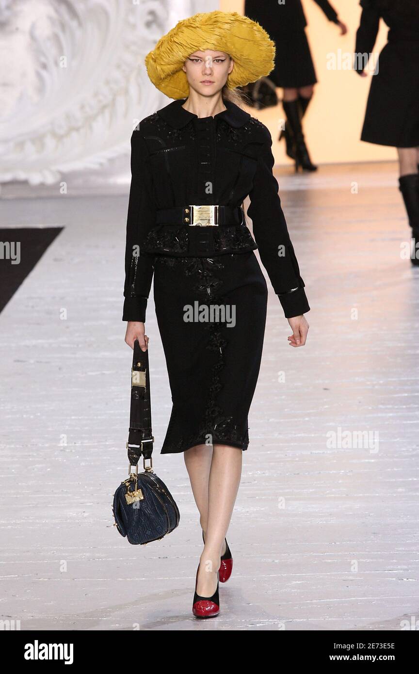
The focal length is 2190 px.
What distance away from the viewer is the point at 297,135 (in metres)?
19.3

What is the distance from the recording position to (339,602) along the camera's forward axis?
4328 millimetres

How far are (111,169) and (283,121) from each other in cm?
381

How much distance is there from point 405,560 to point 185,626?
0.73 m

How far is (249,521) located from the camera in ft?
17.1

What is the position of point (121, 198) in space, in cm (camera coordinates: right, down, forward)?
(-70, -110, 1737)

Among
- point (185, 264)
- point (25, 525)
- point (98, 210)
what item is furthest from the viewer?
point (98, 210)

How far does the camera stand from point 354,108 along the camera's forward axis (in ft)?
73.7

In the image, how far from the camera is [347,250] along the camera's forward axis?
1215 cm

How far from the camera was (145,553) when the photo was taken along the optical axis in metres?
4.91

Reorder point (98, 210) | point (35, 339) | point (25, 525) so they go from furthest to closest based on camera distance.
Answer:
point (98, 210) → point (35, 339) → point (25, 525)

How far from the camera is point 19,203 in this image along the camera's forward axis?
1712 cm

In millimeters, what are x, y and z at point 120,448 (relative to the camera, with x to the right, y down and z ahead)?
(-255, 321, 6281)

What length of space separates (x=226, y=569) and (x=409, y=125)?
595 cm

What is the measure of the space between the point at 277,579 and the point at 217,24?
1.17 m

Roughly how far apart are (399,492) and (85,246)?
754cm

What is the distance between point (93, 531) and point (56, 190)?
42.7 feet

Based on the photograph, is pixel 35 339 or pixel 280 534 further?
pixel 35 339

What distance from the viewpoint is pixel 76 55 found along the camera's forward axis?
17.7 metres

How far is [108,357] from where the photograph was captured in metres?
8.27

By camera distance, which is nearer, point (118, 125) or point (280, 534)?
point (280, 534)

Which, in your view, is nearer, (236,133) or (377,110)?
(236,133)

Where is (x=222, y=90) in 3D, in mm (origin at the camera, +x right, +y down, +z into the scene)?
(26, -508, 4516)
